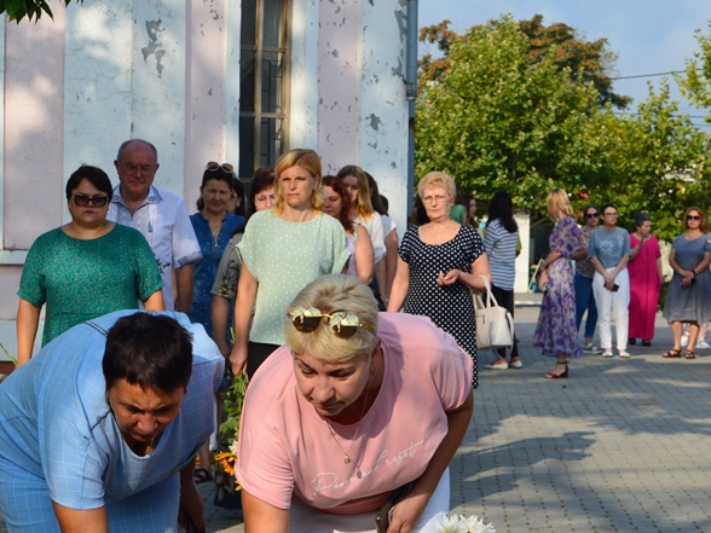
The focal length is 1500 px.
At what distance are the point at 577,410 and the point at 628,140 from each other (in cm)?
3154

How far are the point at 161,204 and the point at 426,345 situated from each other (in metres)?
4.81

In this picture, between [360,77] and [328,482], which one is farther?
[360,77]

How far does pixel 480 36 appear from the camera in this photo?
53.7 meters

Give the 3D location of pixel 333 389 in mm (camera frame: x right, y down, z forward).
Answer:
(-58, 319, 3876)

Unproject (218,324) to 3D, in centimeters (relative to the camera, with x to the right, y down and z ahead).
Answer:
(-83, 35, 911)

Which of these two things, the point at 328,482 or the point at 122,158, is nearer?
the point at 328,482

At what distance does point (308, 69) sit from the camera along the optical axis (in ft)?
53.9

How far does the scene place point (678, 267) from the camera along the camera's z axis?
67.9 ft

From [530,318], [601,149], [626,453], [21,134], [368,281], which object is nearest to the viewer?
[368,281]

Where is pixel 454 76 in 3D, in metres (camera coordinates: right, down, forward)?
(3.45, -6.64, 52.91)

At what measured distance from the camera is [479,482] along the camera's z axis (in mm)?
10294

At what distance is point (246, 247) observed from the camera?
8420 mm

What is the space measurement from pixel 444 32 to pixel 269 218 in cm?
7063

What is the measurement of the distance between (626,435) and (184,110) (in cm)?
592

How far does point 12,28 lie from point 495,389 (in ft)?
21.2

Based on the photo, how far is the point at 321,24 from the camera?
16.5m

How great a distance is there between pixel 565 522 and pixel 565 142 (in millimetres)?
43795

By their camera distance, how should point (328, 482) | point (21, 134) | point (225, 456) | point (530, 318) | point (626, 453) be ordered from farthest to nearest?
point (530, 318) > point (21, 134) > point (626, 453) > point (225, 456) > point (328, 482)

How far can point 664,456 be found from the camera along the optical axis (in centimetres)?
1173

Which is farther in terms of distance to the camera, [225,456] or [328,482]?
[225,456]

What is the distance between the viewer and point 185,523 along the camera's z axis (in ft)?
16.8

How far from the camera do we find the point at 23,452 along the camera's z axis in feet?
14.3
